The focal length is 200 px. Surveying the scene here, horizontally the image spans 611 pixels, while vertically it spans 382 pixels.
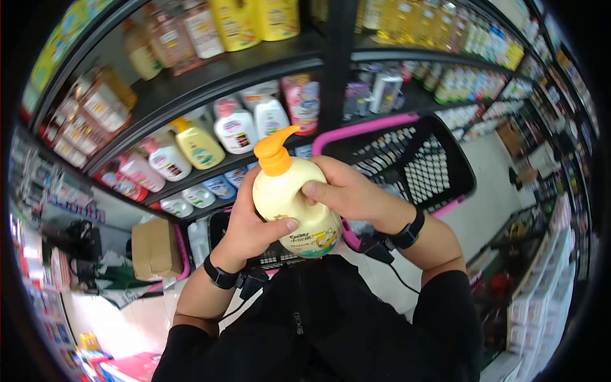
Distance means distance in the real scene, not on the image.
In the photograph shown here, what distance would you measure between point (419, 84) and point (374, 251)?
3.086ft

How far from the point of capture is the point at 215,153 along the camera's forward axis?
61.6 centimetres

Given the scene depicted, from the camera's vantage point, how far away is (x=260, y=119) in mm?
558

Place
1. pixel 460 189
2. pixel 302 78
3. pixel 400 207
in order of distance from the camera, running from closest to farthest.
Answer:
1. pixel 400 207
2. pixel 302 78
3. pixel 460 189

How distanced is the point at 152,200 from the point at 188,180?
212 millimetres

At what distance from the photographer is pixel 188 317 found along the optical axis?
24.7 cm

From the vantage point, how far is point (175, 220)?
35.12 inches

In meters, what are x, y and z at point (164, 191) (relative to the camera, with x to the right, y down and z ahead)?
(-0.589, 0.016, 0.661)

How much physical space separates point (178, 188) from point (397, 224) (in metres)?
0.787

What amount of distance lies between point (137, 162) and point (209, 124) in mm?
299

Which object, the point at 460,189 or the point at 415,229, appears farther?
the point at 460,189

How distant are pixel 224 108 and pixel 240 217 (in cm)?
35.7

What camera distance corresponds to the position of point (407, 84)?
815 millimetres

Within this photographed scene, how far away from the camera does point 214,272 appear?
26.4cm

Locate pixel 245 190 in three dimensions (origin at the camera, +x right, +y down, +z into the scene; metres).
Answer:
(-0.082, 0.004, 0.257)

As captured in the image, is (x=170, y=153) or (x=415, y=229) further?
(x=170, y=153)

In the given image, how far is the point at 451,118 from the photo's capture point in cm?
95.5

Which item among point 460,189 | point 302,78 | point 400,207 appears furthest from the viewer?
point 460,189

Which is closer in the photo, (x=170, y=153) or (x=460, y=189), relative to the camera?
(x=170, y=153)

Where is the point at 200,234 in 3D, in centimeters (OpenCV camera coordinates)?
(-57.8, 25.4, 93.5)

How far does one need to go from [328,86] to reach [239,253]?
0.486 m

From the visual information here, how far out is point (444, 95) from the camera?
27.50 inches

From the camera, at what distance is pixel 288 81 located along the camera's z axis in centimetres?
53.3
